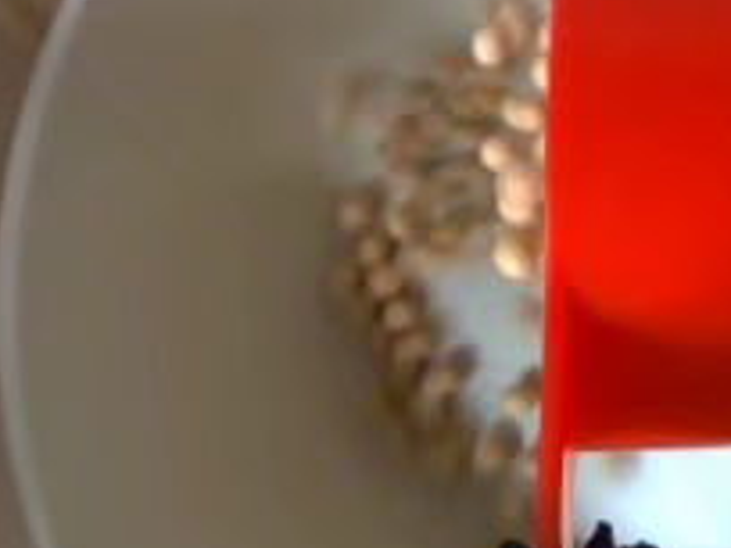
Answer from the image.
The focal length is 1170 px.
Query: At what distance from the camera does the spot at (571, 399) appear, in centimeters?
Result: 9.6 cm.
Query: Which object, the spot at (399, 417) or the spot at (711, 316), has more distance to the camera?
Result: The spot at (399, 417).
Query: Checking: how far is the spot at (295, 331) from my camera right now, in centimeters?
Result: 22.3 cm.
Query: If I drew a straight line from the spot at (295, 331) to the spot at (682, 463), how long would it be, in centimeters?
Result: 7.5 cm.
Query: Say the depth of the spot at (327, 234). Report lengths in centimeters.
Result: 22.3 cm.
